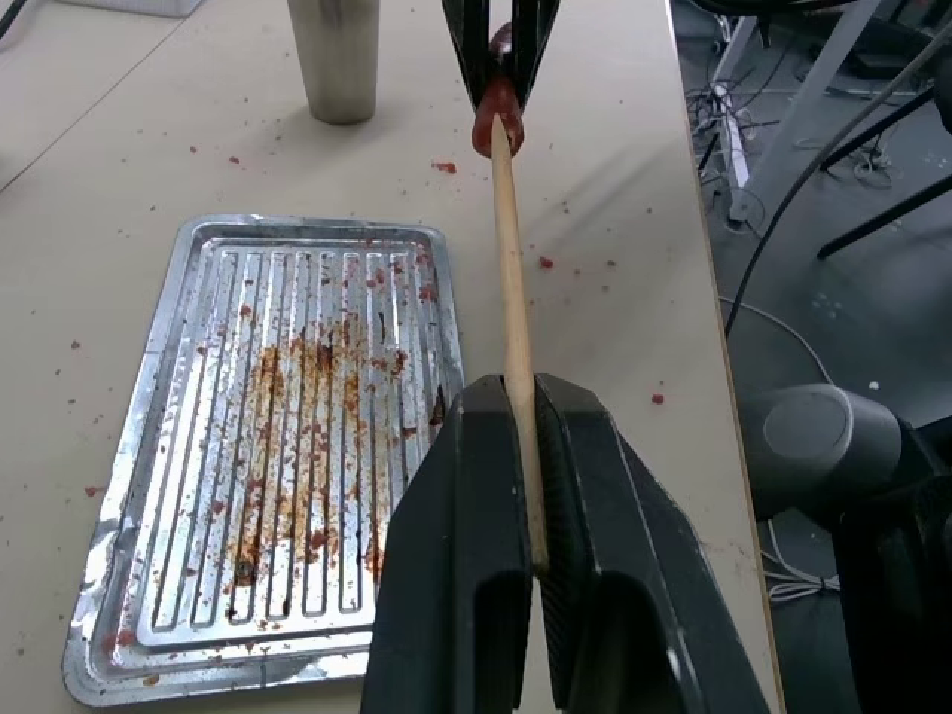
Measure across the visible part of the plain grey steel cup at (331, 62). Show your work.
Physical span ≈ 5.1 cm
Endpoints: (299, 62), (377, 62)
Span in pixels = 377 − 299 = 78 px
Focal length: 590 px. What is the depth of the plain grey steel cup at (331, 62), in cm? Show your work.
Depth = focal length × physical span / span in pixels = 590 × 5.1 / 78 = 38.6 cm
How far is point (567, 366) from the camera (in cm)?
28.0
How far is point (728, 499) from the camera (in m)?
0.239
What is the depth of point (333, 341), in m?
0.279
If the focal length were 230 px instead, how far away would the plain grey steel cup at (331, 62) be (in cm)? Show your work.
Depth = focal length × physical span / span in pixels = 230 × 5.1 / 78 = 15.0 cm
